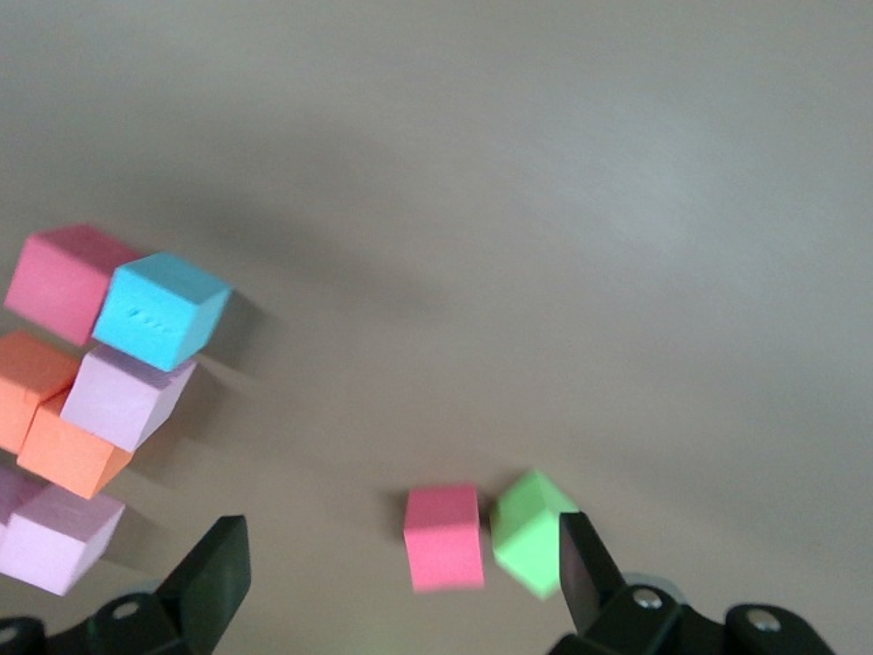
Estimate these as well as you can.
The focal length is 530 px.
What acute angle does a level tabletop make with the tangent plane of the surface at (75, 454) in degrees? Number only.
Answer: 3
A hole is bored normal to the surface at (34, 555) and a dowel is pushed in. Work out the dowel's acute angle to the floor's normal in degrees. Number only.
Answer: 3
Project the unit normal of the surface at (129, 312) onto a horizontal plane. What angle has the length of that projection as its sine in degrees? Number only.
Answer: 1
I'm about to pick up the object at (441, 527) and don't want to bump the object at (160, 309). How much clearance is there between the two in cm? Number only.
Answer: 21.2
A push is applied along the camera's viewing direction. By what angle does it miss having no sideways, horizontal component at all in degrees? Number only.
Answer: 18
